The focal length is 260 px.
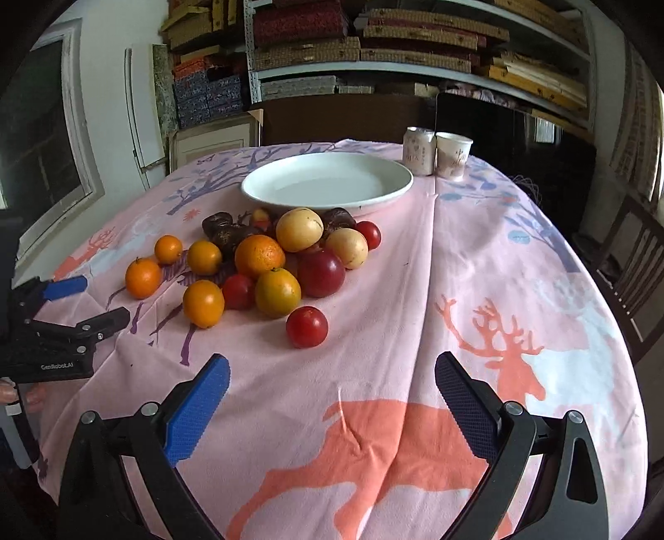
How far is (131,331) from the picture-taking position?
19.0 centimetres

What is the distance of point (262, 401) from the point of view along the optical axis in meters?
0.145

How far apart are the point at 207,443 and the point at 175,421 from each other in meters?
0.087

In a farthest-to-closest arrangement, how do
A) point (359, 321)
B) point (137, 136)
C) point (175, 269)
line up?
point (137, 136) > point (175, 269) > point (359, 321)

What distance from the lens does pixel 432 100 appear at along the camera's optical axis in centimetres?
89.9

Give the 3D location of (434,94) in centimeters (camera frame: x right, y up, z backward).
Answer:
(51.2, 96.2, -96.2)

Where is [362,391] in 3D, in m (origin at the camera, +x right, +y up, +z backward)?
(0.018, -0.068, -0.149)

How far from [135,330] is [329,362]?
7.64 inches

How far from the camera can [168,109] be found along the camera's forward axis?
108.5cm

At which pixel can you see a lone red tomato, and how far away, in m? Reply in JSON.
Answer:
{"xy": [306, 326], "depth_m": 0.169}

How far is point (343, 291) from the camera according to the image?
222mm

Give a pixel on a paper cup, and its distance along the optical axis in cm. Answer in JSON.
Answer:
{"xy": [453, 155], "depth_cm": 38.5}

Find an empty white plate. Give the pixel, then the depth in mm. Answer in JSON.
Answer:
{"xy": [328, 181], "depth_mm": 404}

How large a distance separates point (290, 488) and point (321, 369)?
0.266ft

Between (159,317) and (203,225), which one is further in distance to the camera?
(203,225)

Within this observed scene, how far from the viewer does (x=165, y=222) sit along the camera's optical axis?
1.148ft

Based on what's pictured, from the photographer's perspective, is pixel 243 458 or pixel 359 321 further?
pixel 359 321

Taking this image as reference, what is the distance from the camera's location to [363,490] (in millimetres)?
102

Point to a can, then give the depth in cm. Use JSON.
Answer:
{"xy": [419, 150], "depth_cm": 40.4}

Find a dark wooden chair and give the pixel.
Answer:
[639, 266]

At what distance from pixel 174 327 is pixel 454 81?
1437 millimetres

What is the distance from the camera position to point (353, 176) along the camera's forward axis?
0.417m
